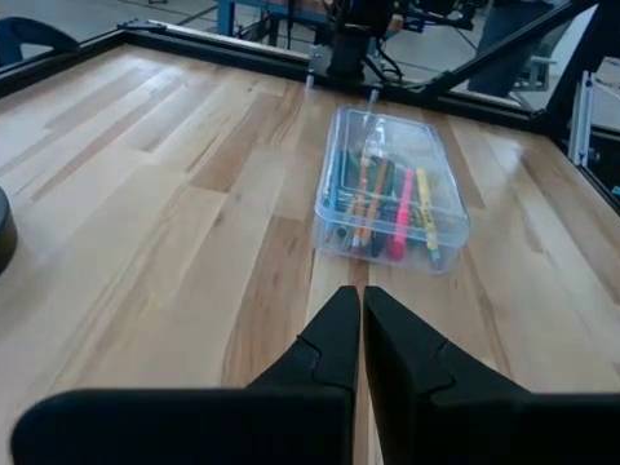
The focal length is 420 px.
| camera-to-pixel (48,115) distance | 17.9in |
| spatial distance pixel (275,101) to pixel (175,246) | 13.4in |
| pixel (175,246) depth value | 12.6in |
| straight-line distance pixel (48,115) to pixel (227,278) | 12.2in |
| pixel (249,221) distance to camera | 14.2in |
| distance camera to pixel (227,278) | 11.9in |
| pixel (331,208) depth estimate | 12.6in |
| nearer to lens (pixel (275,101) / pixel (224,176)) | pixel (224,176) |
